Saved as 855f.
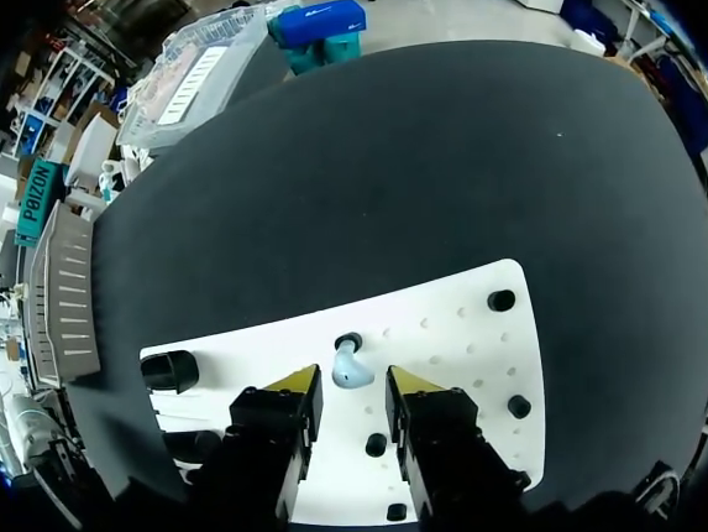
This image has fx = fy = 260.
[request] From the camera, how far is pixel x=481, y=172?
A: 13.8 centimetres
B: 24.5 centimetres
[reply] A
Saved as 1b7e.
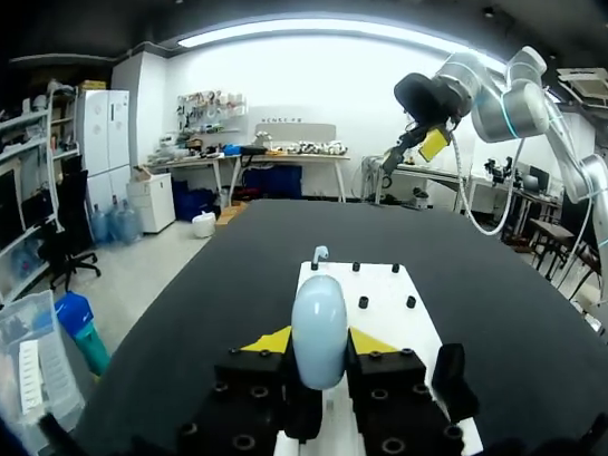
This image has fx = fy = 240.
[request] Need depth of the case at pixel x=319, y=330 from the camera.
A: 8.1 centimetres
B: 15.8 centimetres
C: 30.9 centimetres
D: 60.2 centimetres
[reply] A
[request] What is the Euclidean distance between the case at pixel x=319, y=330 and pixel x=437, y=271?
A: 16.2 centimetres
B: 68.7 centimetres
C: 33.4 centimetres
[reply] C
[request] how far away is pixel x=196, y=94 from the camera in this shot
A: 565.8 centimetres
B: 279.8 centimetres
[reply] B
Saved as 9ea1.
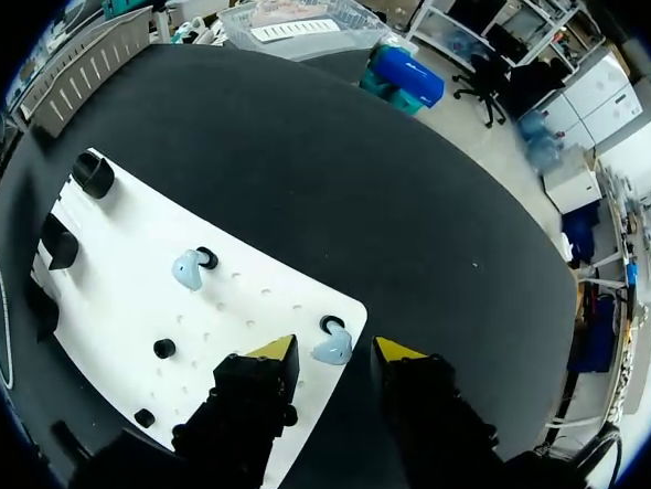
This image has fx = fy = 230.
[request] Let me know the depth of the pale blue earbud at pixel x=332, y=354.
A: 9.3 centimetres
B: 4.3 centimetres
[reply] A
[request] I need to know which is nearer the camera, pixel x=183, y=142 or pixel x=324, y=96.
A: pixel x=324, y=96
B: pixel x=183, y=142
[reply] B
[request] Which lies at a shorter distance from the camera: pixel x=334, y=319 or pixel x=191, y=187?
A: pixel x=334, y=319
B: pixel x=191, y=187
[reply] A
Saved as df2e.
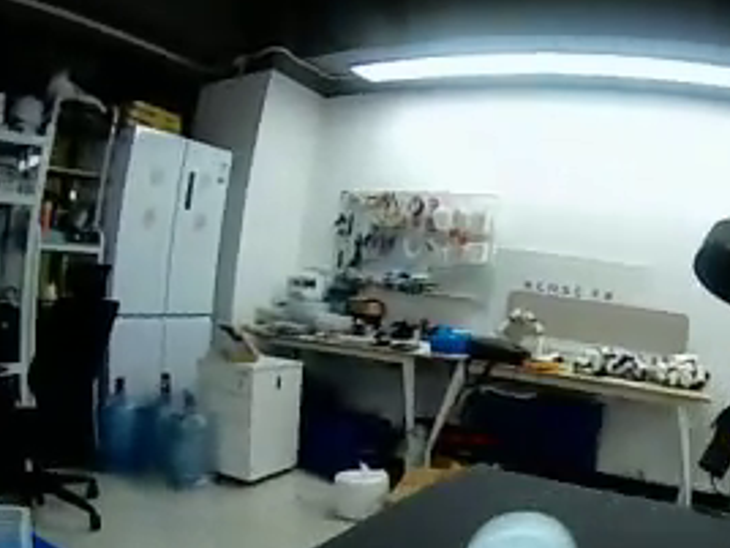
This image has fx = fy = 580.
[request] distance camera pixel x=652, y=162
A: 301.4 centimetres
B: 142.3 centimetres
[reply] A
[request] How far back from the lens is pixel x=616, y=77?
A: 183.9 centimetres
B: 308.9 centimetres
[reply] B
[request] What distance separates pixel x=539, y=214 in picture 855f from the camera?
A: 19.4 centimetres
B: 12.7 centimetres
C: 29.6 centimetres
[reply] B
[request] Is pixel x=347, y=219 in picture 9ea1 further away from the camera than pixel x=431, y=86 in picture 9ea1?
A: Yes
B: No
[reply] B
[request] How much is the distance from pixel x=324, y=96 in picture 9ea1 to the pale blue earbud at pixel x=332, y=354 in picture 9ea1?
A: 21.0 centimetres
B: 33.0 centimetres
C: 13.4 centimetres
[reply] A
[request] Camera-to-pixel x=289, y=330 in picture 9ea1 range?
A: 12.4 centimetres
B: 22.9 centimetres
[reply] A
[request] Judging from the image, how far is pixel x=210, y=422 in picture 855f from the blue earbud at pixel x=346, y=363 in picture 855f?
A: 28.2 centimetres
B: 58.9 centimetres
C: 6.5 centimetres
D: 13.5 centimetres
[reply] D
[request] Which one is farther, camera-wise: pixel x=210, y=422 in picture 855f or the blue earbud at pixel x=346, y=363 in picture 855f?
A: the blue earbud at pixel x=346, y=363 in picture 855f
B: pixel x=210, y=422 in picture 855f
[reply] B
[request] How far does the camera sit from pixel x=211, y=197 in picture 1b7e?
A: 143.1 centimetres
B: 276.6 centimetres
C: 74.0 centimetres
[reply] B
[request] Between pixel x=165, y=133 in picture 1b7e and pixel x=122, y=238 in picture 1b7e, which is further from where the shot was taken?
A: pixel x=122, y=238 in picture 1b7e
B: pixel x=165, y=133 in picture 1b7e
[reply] B
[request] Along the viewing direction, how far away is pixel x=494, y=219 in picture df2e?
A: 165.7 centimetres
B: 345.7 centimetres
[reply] B
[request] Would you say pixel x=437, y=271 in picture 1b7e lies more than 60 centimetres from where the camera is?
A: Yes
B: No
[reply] B
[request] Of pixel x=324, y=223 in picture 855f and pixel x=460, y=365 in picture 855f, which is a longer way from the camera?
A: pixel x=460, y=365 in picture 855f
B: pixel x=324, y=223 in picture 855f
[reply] B
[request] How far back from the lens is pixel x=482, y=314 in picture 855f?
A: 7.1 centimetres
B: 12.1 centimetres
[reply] B
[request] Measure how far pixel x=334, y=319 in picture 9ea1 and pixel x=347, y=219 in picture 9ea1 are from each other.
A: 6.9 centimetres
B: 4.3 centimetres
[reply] A
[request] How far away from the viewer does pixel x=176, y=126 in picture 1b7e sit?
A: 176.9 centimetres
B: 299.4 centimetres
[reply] B
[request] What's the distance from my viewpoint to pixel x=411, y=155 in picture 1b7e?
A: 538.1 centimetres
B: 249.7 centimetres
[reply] B
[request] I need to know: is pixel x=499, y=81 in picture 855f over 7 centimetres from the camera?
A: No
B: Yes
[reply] B
